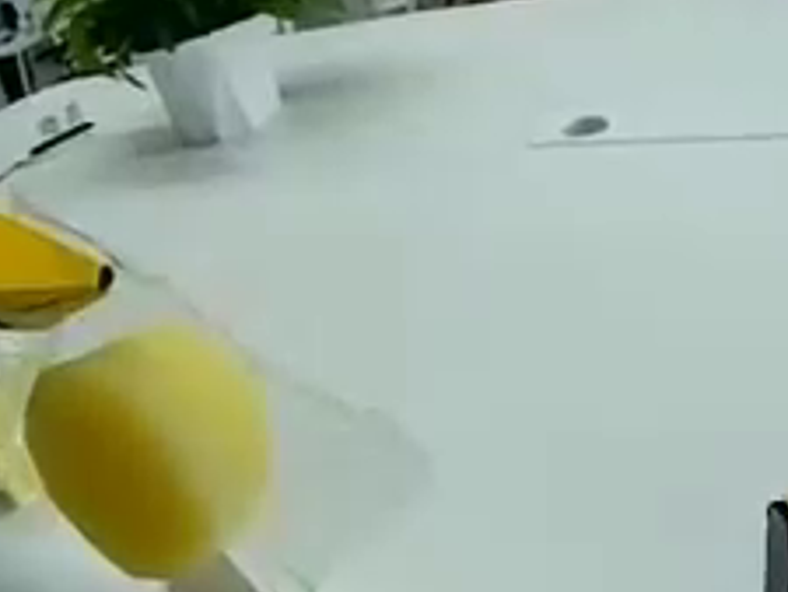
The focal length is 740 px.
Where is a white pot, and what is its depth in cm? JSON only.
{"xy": [218, 82], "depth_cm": 83.5}
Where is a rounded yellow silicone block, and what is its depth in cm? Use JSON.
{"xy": [148, 432], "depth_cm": 18.7}
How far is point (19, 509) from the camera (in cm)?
34.6
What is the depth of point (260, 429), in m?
0.203
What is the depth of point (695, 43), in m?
0.706
